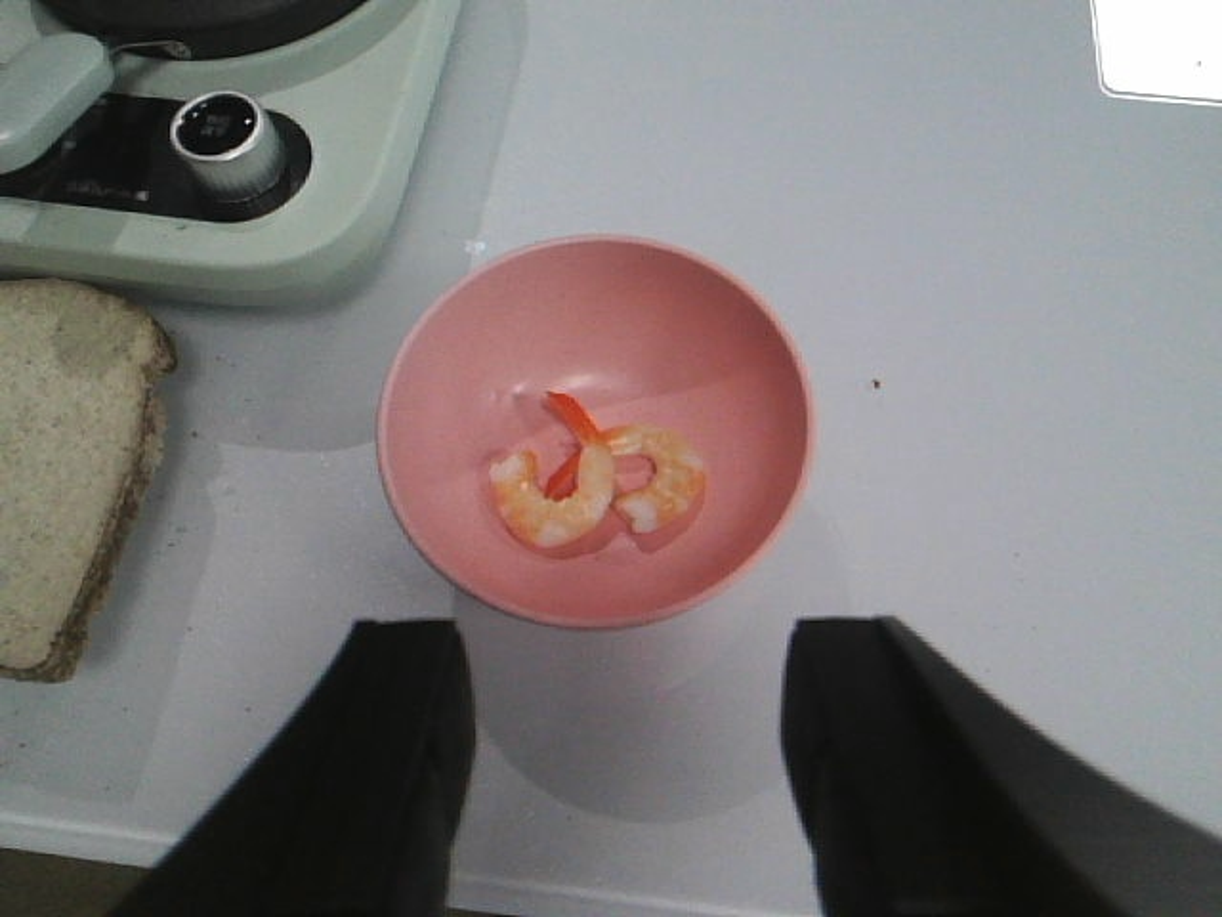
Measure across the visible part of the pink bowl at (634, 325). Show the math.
Actual size ≈ 13.1 cm
Edge pixels: (379, 432), (812, 432)
Size in the image = 812 - 379 = 433 px
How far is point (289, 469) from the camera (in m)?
0.348
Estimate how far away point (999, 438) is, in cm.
34.5
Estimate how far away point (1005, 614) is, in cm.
31.6
